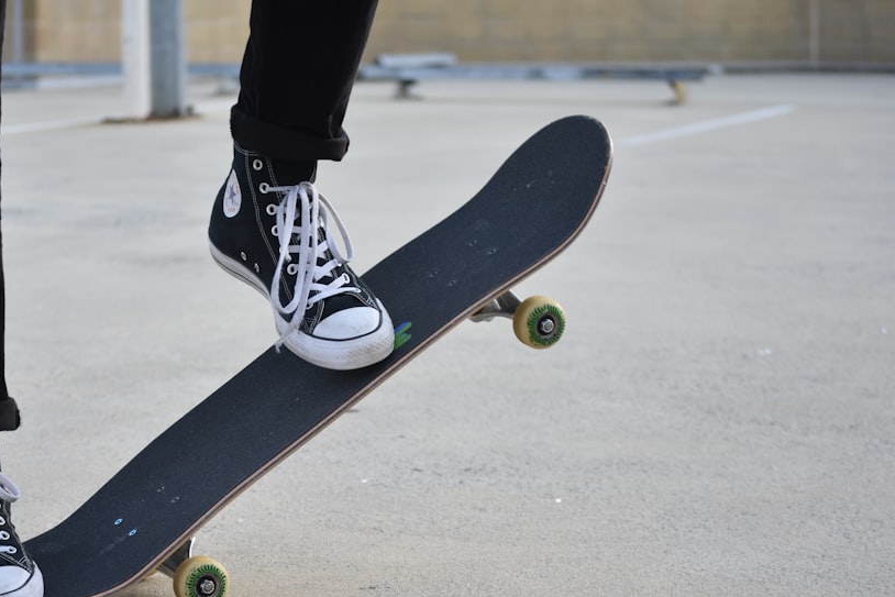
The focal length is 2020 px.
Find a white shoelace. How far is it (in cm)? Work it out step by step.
Pixel: (307, 252)
Endpoints: (278, 346), (307, 181)
Size in the image = sqrt((307 - 278)^2 + (346 - 181)^2) = 168 px
Real size ≈ 16.6 cm
Distance from the camera = focal length * real size / size in the image = 2020 * 16.6 / 168 = 199.6 cm
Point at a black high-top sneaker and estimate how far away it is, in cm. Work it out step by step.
Pixel: (298, 262)
Endpoints: (234, 147), (364, 365)
Size in the image = sqrt((364 - 234)^2 + (365 - 147)^2) = 254 px
Real size ≈ 25.3 cm
Distance from the camera = focal length * real size / size in the image = 2020 * 25.3 / 254 = 201.2 cm
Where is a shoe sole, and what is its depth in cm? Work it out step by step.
Pixel: (313, 345)
Endpoints: (208, 244), (382, 361)
Size in the image = sqrt((382 - 208)^2 + (361 - 244)^2) = 210 px
Real size ≈ 20.4 cm
Distance from the camera = focal length * real size / size in the image = 2020 * 20.4 / 210 = 196.2 cm
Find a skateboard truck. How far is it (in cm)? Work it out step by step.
Pixel: (527, 318)
Endpoints: (484, 306), (565, 329)
Size in the image = sqrt((565 - 484)^2 + (329 - 306)^2) = 84 px
Real size ≈ 8.8 cm
Distance from the camera = focal length * real size / size in the image = 2020 * 8.8 / 84 = 211.6 cm
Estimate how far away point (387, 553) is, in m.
2.09
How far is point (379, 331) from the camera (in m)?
1.96
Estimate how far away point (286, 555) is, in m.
2.08
